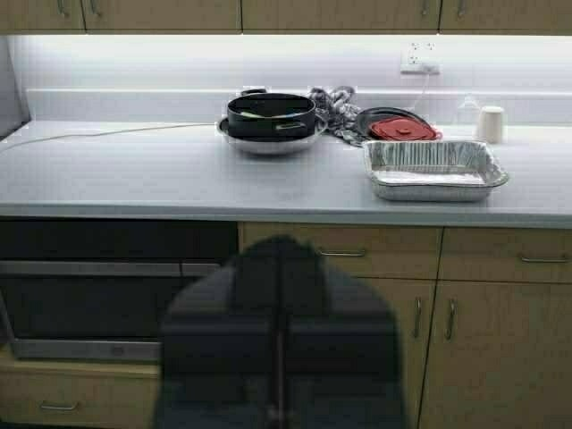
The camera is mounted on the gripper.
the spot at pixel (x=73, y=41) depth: 61.8 inches
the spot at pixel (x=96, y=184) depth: 50.3 inches
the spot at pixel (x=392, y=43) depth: 59.6 inches
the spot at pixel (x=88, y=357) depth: 56.7 inches
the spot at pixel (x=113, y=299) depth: 53.3 inches
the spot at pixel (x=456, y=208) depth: 45.7 inches
